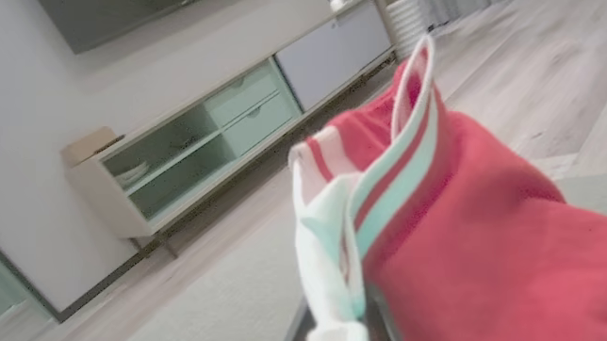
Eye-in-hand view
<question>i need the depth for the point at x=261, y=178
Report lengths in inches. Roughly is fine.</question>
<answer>96 in from the camera.</answer>
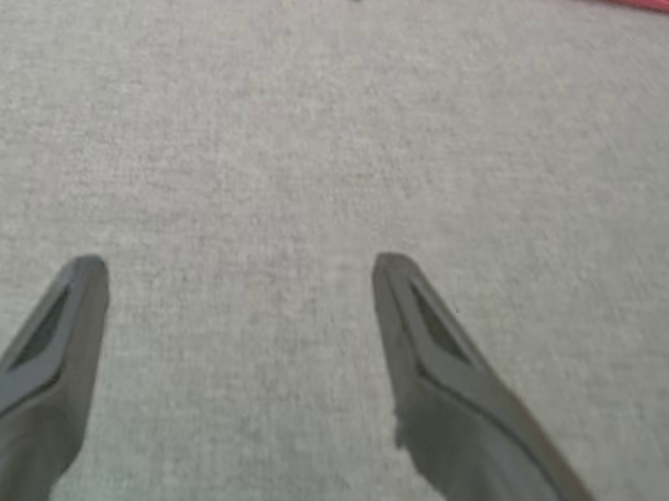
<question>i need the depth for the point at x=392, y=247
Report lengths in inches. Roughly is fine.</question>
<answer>6 in from the camera.</answer>
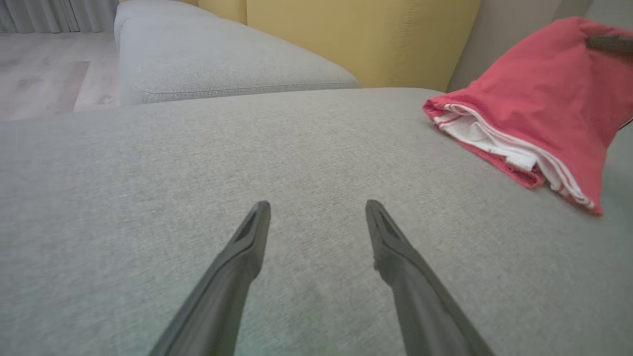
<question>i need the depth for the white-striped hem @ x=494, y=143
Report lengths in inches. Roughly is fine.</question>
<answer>10 in from the camera.</answer>
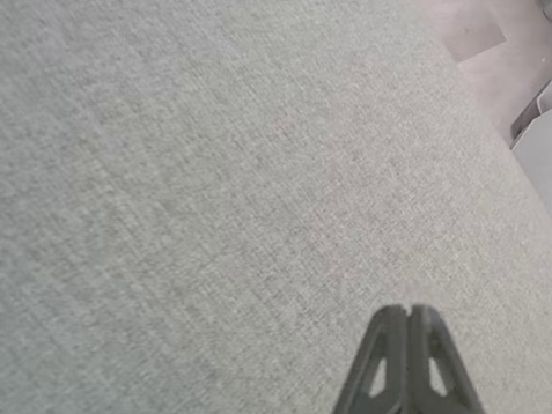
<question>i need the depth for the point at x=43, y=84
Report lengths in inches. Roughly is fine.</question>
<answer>6 in from the camera.</answer>
